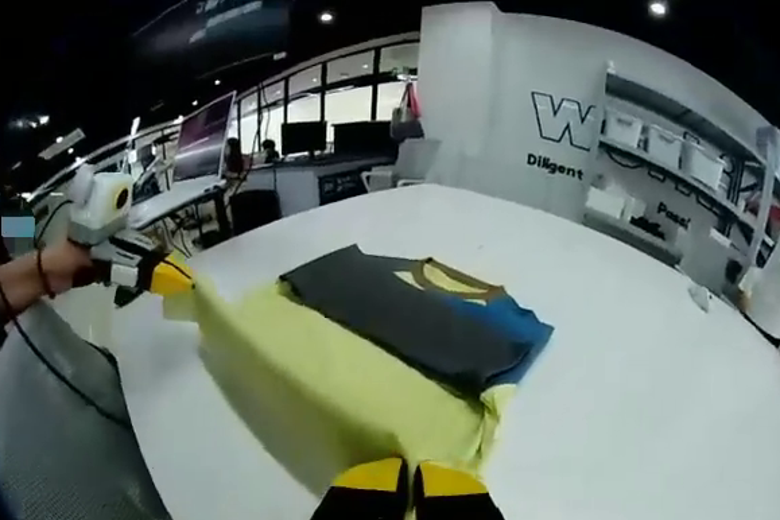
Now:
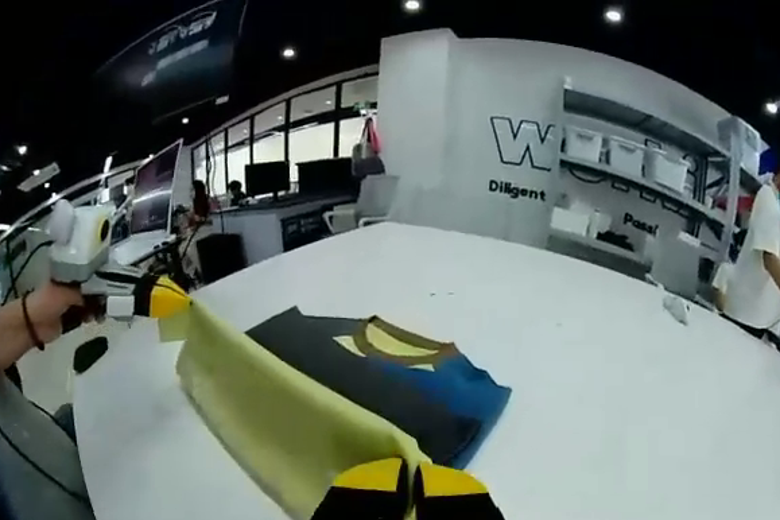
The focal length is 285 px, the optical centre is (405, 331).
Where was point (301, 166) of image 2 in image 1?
[337, 127]
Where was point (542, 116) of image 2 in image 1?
[583, 96]
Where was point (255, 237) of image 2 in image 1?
[290, 193]
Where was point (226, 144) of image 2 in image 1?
[260, 105]
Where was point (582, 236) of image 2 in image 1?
[616, 218]
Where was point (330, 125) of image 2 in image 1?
[368, 89]
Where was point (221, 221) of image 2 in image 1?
[255, 177]
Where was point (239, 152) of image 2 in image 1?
[274, 112]
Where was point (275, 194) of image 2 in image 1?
[311, 153]
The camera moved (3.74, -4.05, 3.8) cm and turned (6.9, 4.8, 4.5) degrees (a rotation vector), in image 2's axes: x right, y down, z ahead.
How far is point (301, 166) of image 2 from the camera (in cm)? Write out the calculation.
Match in image 1: (337, 127)
Lens distortion: too large to triangulate
Depth by eye ~ 318.8 cm
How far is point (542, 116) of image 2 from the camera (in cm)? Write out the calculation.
Match in image 1: (583, 96)
Lens distortion: too large to triangulate
Depth by eye ~ 174.9 cm
